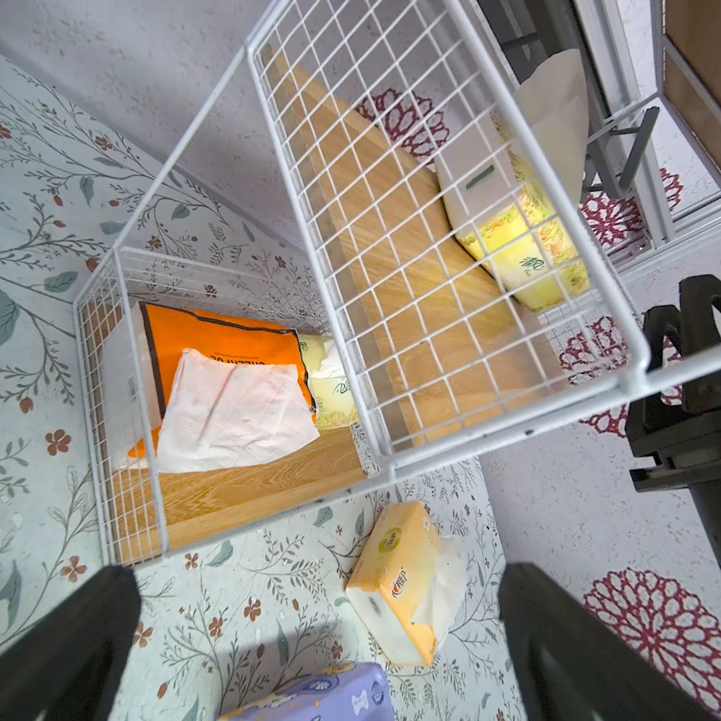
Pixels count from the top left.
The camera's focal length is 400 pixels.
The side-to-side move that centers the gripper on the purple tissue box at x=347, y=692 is 0.6 in right.
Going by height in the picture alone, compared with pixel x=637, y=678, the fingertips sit higher.
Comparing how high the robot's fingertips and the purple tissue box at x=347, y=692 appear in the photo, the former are higher.
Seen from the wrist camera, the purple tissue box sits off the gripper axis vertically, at 10.2 in down.
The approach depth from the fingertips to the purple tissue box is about 4.0 in.
